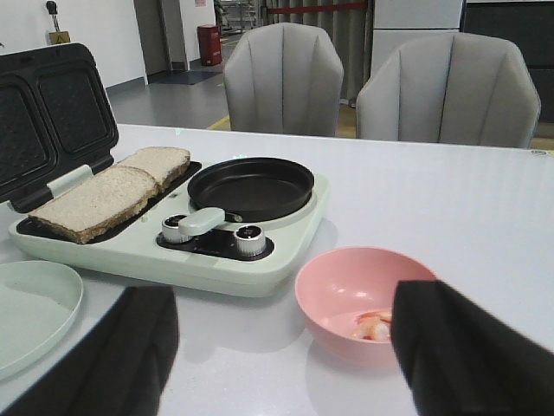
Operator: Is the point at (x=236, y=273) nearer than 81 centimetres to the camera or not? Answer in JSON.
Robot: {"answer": true}
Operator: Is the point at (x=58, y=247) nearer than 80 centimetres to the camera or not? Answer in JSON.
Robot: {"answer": true}
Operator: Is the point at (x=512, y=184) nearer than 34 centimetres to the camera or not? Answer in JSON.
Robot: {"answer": false}
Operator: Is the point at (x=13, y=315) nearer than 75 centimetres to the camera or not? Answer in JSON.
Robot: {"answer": true}
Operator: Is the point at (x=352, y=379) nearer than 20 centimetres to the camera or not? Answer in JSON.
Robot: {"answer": false}
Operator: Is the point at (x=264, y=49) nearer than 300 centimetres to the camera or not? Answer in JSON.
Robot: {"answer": true}
